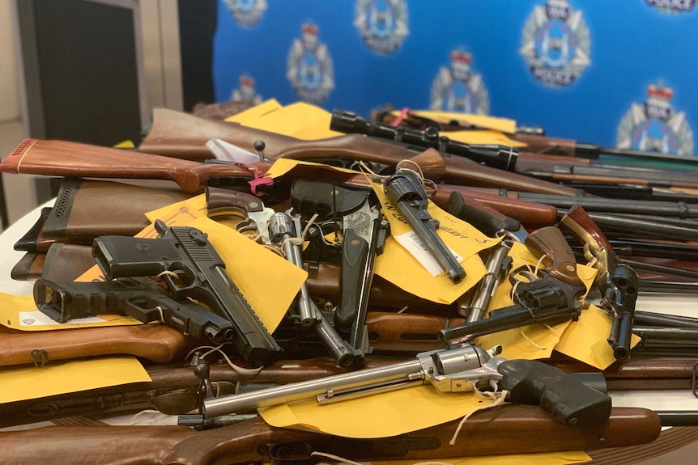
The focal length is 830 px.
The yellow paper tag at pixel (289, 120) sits 152.8 centimetres from the camera.
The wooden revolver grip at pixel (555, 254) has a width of 3.9 centimetres.
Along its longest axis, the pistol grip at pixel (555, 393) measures 12.5 centimetres.
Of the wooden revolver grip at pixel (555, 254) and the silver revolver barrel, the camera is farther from the wooden revolver grip.
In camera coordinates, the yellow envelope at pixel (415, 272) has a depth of 101.0 centimetres.
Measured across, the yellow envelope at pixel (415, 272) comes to 12.7 centimetres.
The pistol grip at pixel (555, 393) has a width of 4.4 centimetres.
